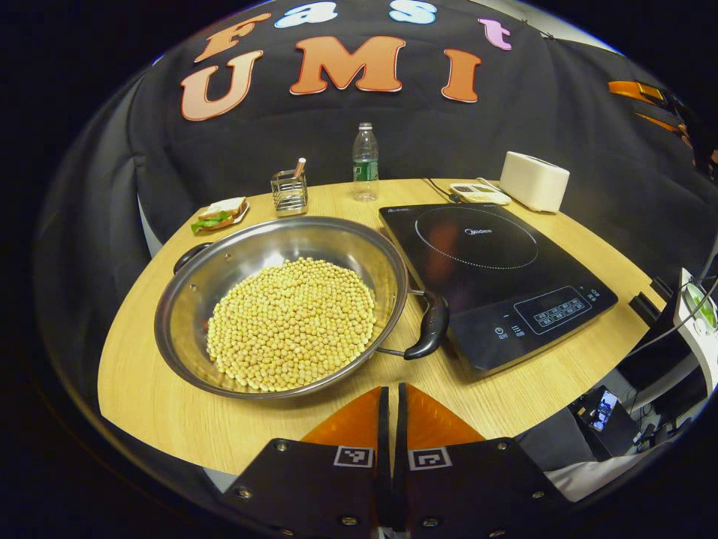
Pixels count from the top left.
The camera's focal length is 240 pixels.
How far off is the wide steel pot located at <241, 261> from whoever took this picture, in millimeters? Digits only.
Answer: 314
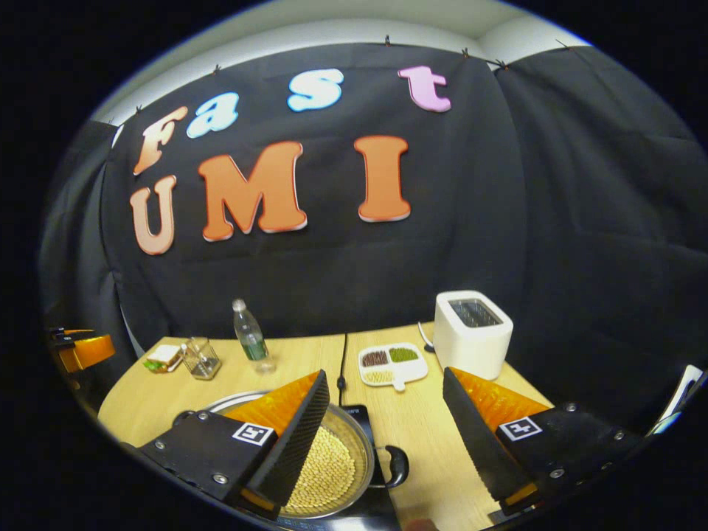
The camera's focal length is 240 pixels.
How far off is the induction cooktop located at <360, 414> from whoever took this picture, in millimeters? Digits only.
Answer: 326
